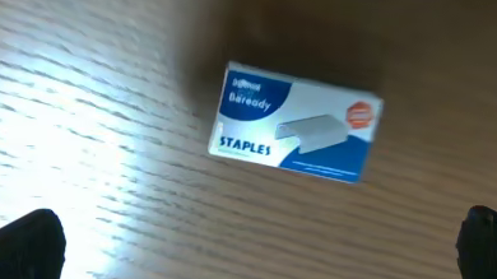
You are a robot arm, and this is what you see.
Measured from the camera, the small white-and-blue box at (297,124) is 13.2 centimetres away.
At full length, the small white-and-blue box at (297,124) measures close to 5.1 centimetres.
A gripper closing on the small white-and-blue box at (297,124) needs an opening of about 3.0 centimetres.
